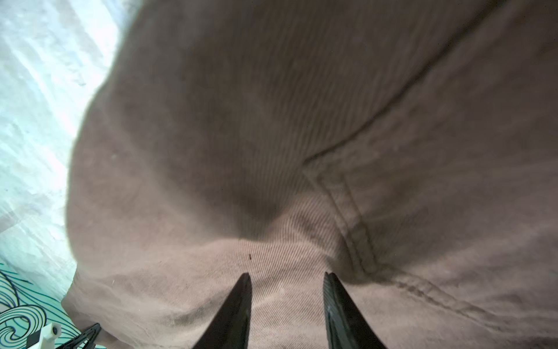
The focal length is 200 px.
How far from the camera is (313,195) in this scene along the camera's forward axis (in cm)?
8.6

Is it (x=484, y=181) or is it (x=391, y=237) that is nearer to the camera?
(x=484, y=181)

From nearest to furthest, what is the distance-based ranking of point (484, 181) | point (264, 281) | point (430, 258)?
point (484, 181), point (430, 258), point (264, 281)

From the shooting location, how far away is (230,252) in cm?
13.5

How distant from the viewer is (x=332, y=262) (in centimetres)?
10.2

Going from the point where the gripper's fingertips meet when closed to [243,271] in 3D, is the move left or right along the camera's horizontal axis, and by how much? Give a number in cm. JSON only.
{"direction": "left", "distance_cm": 2.9}

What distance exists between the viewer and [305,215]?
93mm

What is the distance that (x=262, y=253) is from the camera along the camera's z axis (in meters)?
0.12

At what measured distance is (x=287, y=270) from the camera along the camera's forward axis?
4.75 inches

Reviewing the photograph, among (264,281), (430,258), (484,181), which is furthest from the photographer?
(264,281)

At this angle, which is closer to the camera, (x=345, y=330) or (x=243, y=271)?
(x=345, y=330)

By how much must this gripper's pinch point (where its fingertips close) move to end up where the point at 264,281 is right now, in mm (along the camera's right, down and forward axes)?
(-14, 20, 40)

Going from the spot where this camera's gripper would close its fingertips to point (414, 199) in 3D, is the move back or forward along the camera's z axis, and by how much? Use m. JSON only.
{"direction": "back", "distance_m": 0.020}

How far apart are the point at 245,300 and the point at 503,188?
10.5 centimetres

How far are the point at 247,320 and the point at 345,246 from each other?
0.06 m

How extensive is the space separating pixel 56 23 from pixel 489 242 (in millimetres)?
200

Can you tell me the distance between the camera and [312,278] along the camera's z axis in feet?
0.39

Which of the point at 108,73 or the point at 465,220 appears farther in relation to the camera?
the point at 108,73

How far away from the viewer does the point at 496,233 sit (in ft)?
0.23

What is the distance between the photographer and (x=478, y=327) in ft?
0.31

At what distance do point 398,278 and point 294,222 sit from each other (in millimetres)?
54

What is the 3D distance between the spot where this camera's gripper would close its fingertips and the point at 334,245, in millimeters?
30

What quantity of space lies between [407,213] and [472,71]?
0.05m

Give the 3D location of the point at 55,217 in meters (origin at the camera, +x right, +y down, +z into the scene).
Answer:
(-0.256, 0.047, 0.216)

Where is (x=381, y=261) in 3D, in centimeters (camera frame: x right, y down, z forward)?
(4.5, 4.0, 9.3)

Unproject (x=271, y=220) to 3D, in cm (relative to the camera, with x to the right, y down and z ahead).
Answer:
(-0.8, 2.3, 10.2)

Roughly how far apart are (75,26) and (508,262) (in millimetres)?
202
